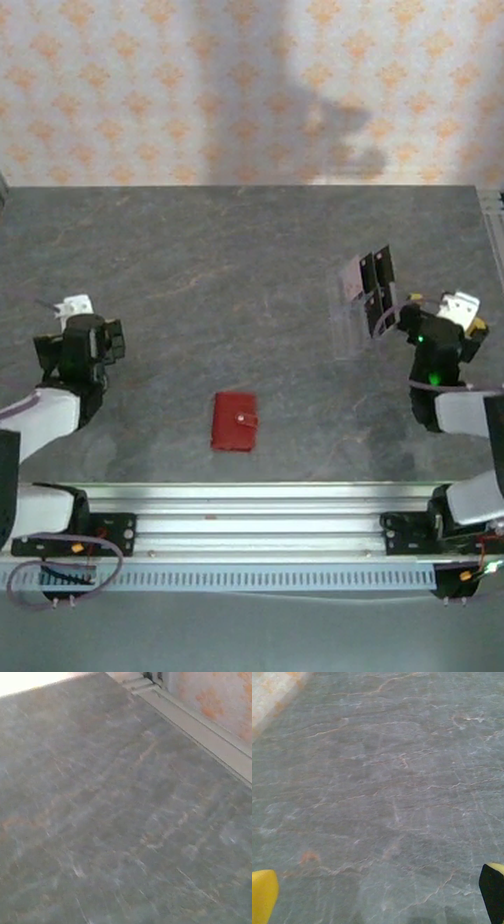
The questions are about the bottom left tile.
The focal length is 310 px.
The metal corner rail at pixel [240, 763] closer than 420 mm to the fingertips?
yes
